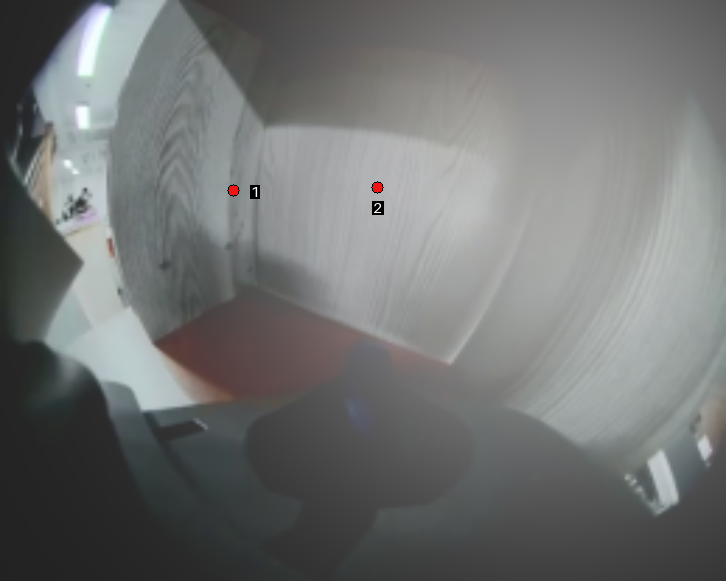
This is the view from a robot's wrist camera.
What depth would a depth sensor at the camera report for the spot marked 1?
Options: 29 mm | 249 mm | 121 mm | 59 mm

121 mm

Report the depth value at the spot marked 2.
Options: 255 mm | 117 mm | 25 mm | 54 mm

117 mm

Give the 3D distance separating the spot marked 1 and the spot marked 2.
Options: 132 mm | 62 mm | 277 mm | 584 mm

132 mm

